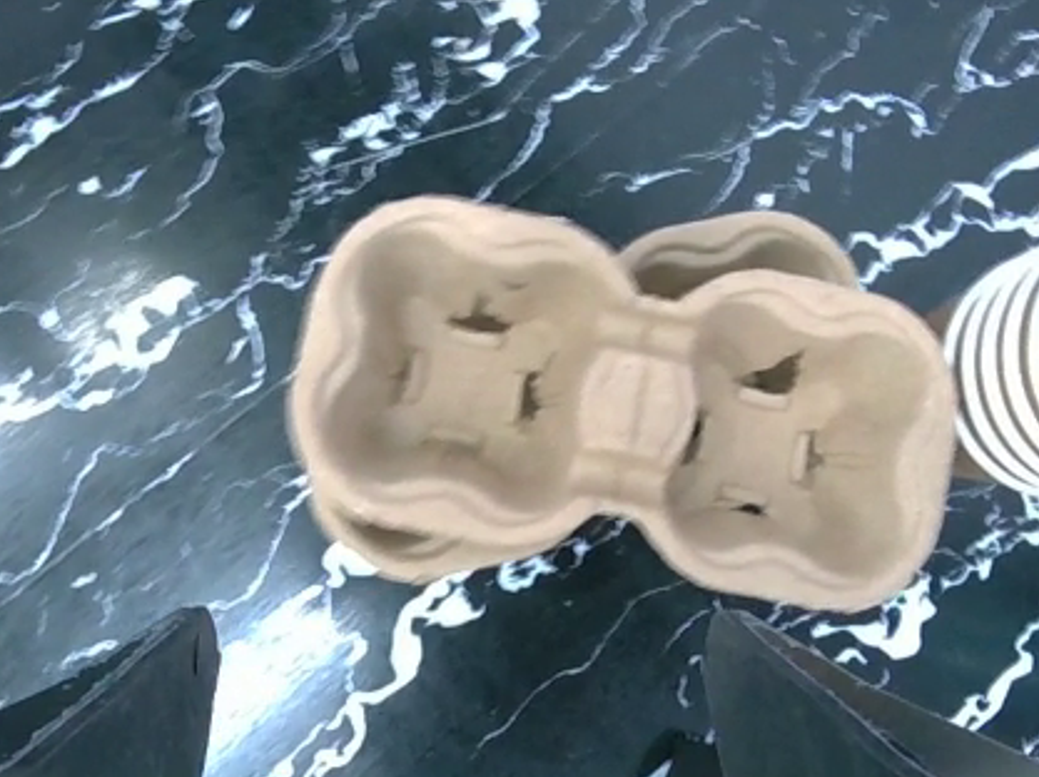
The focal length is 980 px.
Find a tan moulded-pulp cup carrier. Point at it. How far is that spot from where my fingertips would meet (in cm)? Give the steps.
Where the fingertips would meet: at (459, 628), depth ≈ 14.9 cm
Tan moulded-pulp cup carrier: at (492, 392), depth ≈ 34.7 cm
Forward = object depth - fingertip depth = 34.7 - 14.9 = 19.8 cm
Right of the fingertips ≈ 0.9 cm
Down from the fingertips ≈ -5.8 cm
Straight-line distance = √(forward² + right² + down²) = √(19.8² + 0.9² + (-5.8)²) = 20.7 cm
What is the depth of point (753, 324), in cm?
32.4
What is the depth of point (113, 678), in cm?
11.1
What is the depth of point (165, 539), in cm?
40.6
